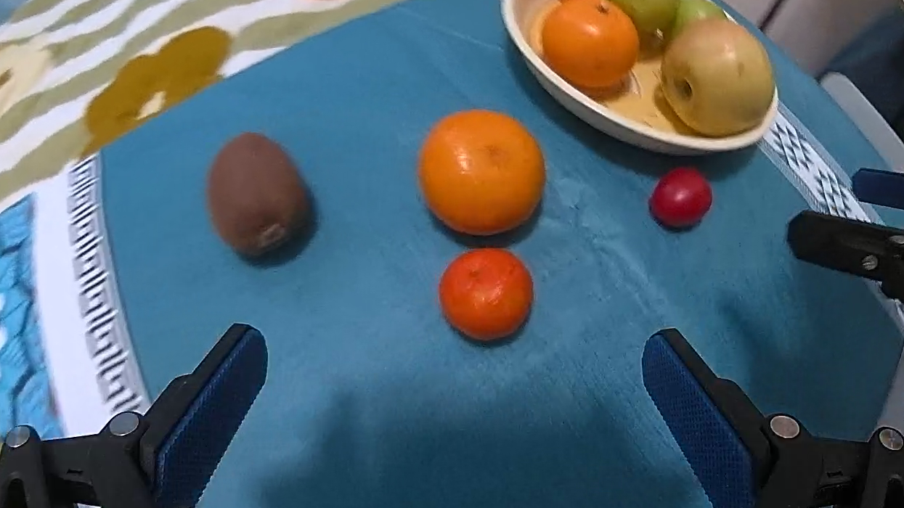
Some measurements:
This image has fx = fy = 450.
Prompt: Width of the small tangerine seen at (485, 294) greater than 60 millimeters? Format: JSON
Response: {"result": false}

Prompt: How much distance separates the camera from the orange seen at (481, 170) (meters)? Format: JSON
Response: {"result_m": 0.183}

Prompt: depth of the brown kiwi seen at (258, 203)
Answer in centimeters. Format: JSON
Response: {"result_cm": 18.0}

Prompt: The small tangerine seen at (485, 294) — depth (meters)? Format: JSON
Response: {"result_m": 0.168}

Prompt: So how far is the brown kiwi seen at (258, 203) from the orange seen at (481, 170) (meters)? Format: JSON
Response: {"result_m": 0.096}

